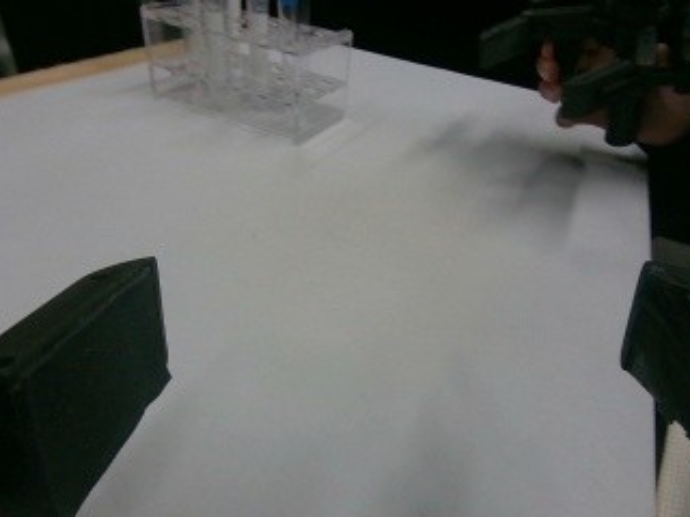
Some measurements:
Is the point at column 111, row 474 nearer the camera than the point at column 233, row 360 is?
Yes.
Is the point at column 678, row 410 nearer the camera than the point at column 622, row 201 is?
Yes.
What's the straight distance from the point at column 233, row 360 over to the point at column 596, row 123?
roughly 33.5 centimetres
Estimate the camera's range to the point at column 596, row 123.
The depth is 36.9 centimetres.
